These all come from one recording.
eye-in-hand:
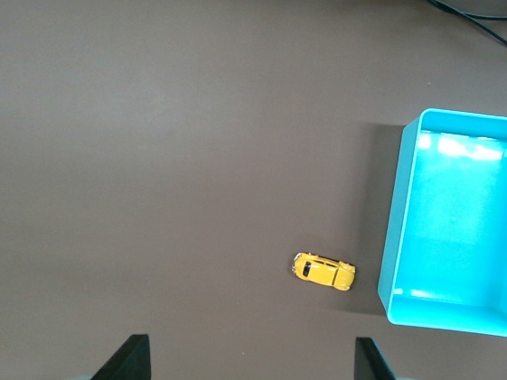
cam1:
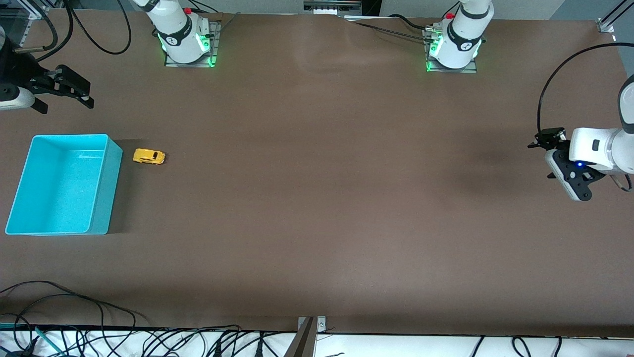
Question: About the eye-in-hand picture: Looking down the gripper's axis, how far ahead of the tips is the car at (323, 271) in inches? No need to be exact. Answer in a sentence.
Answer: Along the gripper's pointing direction, the car at (323, 271) lies ahead of the fingertips by 17 in.

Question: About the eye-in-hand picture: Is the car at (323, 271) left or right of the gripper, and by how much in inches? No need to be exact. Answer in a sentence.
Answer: The left-right offset of the car at (323, 271) with respect to the end effector is 4 in to the right.

